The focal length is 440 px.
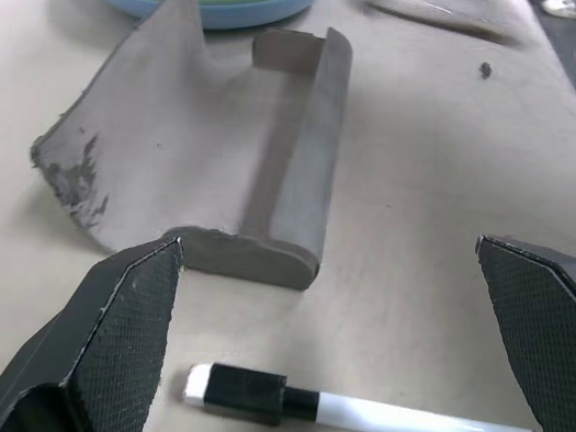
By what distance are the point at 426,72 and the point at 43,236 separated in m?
0.228

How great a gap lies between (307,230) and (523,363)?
7.5 cm

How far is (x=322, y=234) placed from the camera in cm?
15.0

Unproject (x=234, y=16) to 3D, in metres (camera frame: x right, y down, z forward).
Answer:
(-0.032, -0.119, 0.257)

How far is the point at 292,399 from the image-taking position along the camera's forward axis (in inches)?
4.76

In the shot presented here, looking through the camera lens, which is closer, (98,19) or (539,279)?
(539,279)

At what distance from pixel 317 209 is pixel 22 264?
108 mm

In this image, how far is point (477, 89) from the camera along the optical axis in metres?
0.260

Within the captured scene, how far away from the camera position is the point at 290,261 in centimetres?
14.0

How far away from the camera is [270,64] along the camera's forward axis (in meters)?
0.244

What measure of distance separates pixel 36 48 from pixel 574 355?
0.293 meters

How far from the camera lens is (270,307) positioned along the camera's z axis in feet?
0.493

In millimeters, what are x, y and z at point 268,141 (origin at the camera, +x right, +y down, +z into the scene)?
(-9, -36, 209)

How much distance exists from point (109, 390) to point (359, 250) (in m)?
0.119

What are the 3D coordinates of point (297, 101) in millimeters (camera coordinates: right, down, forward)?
(5, -61, 229)

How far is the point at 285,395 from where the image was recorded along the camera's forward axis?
0.121 metres

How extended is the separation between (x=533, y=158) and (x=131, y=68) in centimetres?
19.9

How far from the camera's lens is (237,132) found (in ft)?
0.697

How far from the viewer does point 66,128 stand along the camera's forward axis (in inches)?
5.33

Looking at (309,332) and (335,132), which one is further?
(335,132)

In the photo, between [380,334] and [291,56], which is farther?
[291,56]

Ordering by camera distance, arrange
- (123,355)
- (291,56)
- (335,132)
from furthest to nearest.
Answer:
(291,56)
(335,132)
(123,355)

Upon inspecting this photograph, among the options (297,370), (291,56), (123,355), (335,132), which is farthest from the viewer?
(291,56)
